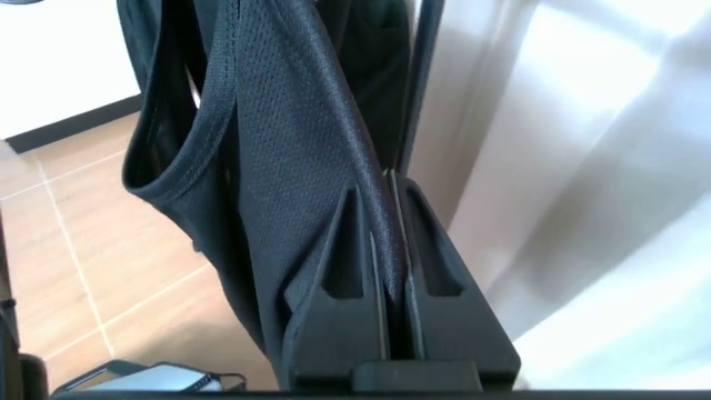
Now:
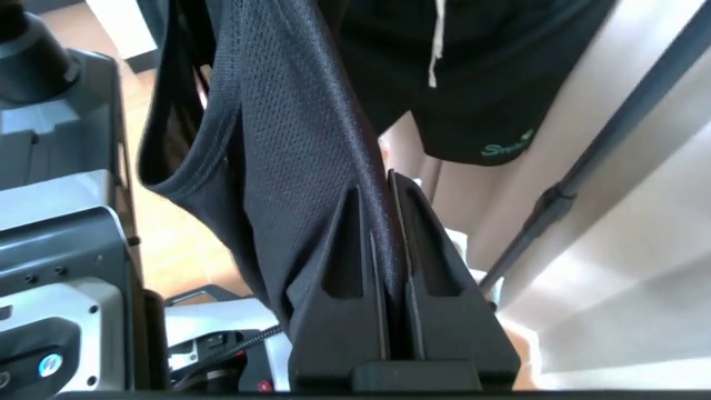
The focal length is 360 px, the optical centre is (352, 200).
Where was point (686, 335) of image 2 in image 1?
[530, 315]
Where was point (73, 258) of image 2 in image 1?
out of view
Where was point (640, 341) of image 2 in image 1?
[508, 331]
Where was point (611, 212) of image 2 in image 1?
[462, 227]
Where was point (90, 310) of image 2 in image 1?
out of view
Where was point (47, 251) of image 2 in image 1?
out of view
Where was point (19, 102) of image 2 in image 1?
out of view
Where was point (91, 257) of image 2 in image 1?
out of view
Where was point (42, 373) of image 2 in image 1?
out of view
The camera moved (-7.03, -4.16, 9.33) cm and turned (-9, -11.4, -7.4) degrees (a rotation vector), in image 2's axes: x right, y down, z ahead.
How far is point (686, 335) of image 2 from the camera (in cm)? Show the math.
Same point in image 1: (530, 315)
Lens distortion: too large to triangulate
Estimated depth ≈ 57.2 cm
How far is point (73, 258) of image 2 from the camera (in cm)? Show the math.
Same point in image 1: out of view, so can't triangulate
Estimated depth ≈ 35.8 cm
